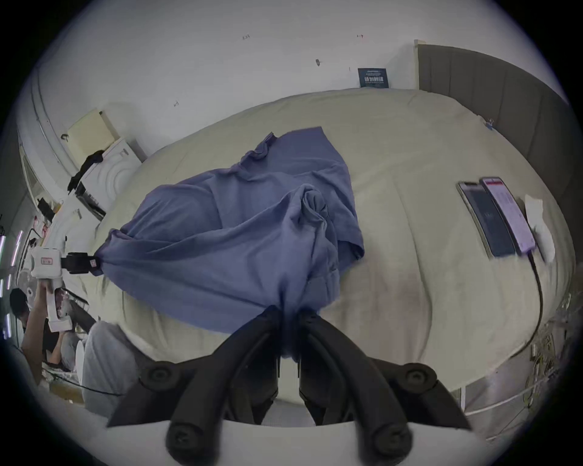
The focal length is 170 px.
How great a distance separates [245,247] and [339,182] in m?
0.156

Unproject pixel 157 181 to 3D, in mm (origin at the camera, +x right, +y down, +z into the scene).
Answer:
(-528, -205, 524)

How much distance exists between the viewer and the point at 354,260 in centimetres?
18.2

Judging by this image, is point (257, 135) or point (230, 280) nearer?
point (230, 280)

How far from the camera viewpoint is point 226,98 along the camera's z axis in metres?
0.831

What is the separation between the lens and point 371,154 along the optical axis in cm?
27.5

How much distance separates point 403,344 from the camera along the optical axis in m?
0.120

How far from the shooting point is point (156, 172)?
0.613m

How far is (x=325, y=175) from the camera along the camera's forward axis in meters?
0.248

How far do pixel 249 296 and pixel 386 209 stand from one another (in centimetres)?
19.9

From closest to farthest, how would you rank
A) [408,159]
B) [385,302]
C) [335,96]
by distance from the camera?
[385,302]
[408,159]
[335,96]

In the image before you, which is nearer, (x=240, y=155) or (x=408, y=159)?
(x=408, y=159)

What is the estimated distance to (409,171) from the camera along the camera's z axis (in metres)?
0.233

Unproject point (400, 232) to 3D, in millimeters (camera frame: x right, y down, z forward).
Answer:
(133, -1, 185)

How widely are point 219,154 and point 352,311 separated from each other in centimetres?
50.6

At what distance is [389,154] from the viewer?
26.4 cm

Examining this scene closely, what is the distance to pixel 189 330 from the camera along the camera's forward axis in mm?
192

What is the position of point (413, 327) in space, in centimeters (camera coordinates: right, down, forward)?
(12.0, 9.3, 12.6)

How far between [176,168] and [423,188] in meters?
0.729

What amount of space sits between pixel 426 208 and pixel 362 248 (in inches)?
4.82

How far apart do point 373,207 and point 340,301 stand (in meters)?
0.132

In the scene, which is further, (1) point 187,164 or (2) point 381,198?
(1) point 187,164

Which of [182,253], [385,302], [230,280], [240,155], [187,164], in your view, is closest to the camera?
[385,302]
